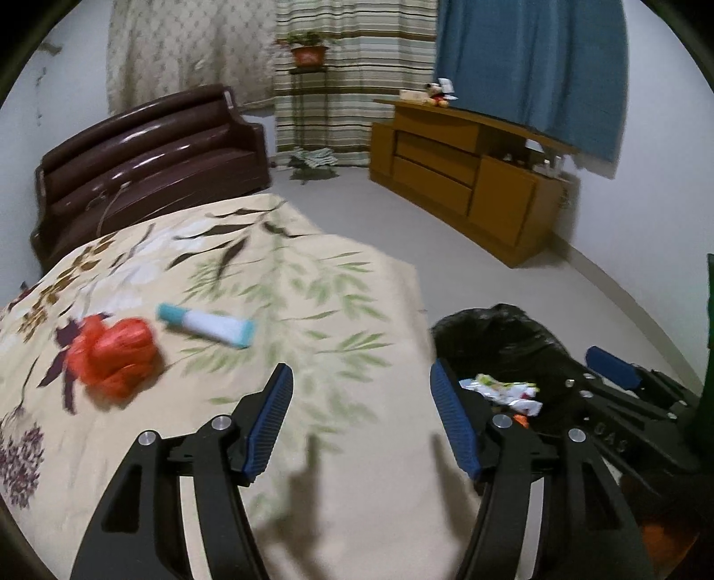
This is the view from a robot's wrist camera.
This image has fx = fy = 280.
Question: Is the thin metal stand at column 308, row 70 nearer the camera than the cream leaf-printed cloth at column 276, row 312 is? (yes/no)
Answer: No

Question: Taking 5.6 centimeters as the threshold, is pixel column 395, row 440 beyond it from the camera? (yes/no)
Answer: Yes

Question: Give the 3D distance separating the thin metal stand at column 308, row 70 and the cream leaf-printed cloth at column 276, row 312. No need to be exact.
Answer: Around 218 centimeters

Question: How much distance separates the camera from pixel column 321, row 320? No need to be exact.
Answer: Around 20 centimeters

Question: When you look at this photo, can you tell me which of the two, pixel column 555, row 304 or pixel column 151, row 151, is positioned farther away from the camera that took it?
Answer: Pixel column 151, row 151

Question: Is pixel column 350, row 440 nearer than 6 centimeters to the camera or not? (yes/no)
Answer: No

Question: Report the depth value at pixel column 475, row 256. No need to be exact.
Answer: Around 131 centimeters

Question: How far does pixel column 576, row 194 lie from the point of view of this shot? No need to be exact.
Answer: Around 115 centimeters

